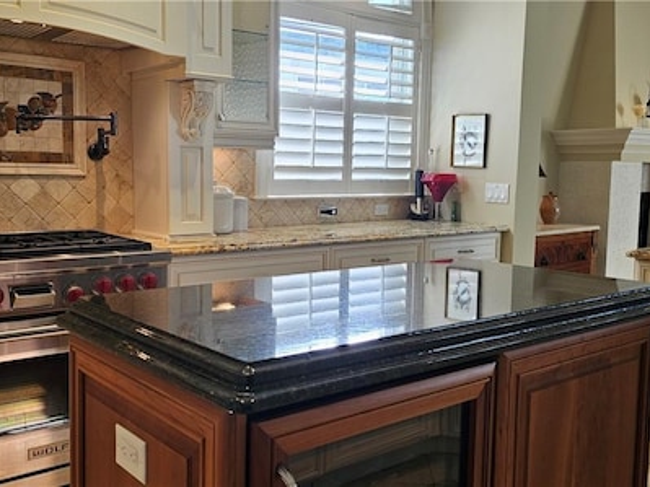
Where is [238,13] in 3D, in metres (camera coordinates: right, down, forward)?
(-0.45, -1.19, 3.87)

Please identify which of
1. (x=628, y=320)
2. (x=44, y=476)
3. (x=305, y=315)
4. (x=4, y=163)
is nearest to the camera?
(x=305, y=315)

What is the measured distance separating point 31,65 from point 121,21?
0.57 metres

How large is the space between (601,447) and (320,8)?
132 inches

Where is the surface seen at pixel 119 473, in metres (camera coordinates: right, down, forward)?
(-0.38, 0.43, 1.37)

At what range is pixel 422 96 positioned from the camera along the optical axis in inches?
202

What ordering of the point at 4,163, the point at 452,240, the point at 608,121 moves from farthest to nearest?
the point at 608,121
the point at 452,240
the point at 4,163

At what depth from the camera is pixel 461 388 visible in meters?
1.41

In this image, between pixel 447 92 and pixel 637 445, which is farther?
pixel 447 92

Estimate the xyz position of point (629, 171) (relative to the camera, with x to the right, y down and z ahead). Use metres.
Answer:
(2.46, -0.58, 6.12)

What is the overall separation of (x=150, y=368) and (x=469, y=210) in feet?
13.1

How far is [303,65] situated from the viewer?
173 inches

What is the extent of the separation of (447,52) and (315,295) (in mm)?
3727

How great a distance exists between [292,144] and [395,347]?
3.24 meters

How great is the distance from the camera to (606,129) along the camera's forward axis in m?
5.59

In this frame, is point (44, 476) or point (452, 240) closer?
point (44, 476)

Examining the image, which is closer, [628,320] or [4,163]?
[628,320]

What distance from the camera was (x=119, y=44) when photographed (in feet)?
11.1

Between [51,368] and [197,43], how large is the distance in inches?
61.6

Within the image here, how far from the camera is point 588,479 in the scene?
1.74 meters

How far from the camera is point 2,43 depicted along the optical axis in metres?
3.25

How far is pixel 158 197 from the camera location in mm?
3532

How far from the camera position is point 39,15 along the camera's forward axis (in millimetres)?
2793
